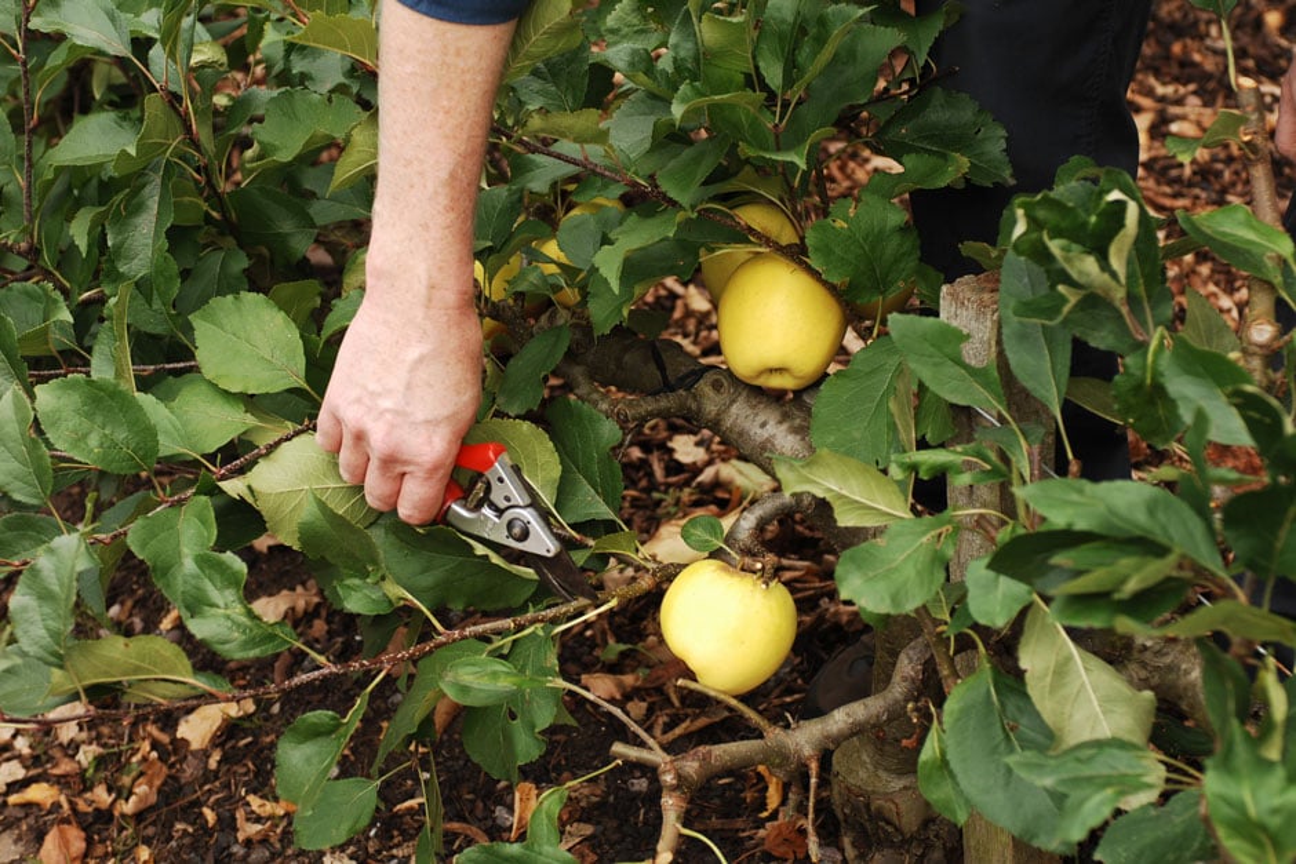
Operator: Tell me the distance between the green leaf at (1125, 514) and the pruning shears at (510, 517).
Robot: 0.396 metres
Operator: Let me know the depth of the yellow apple at (728, 624).
Robot: 0.978 metres
Operator: In this picture, how far from the camera is the green leaf at (1125, 514)?
Robot: 0.697 metres
Operator: Depth check: which is nearer the camera, the fallen dry leaf at (208, 722) or the pruning shears at (510, 517)?
Robot: the pruning shears
